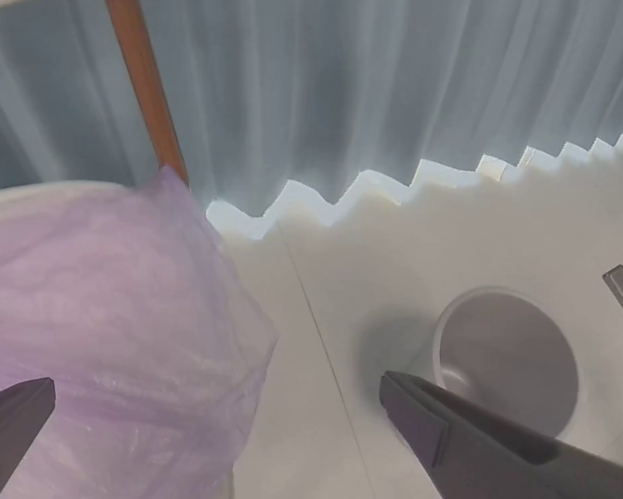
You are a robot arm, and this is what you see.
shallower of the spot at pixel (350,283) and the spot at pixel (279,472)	The spot at pixel (279,472)
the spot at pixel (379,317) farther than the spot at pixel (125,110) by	22.9 cm
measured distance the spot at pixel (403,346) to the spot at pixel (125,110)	67.3 cm
